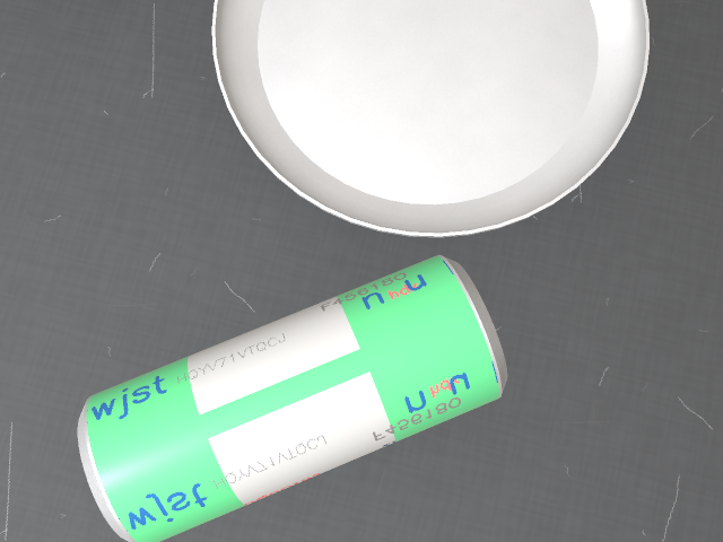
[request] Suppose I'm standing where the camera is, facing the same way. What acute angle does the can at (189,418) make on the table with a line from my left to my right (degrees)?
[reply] around 22 deg
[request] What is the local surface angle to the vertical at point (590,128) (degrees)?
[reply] around 68 deg
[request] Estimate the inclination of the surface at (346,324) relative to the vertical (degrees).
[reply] around 60 deg
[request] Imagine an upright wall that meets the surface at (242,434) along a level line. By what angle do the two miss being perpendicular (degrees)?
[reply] around 13 deg
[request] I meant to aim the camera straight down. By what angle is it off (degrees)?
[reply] around 12 deg
